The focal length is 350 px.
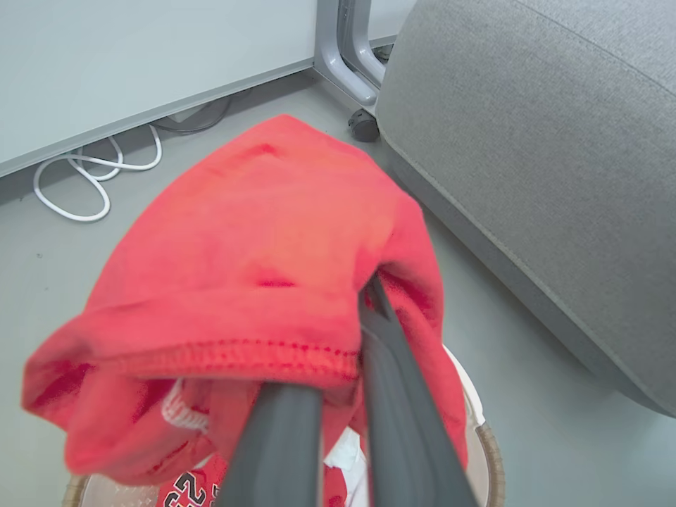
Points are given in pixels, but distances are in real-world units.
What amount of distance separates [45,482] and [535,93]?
638 millimetres

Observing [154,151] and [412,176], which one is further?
[154,151]

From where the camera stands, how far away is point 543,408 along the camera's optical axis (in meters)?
0.443

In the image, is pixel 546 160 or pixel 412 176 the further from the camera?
pixel 412 176

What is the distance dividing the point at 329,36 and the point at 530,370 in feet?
2.185

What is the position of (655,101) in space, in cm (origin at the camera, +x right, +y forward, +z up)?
(25.2, 25.0, 12.1)

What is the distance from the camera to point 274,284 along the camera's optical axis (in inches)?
3.04

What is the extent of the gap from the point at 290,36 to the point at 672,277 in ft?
2.096

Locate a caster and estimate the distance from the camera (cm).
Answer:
[364, 129], 65.9 cm

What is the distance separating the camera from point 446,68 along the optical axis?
37.0 cm

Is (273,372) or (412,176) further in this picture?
(412,176)

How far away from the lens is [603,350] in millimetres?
363

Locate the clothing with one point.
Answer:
(252, 247)

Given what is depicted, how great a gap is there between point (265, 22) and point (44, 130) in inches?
14.37

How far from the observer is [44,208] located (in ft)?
1.745

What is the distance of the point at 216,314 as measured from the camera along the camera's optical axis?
2.86 inches

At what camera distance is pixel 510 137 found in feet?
1.121

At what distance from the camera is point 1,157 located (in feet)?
1.522

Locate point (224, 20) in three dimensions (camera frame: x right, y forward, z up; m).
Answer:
(-0.172, 0.512, 0.354)
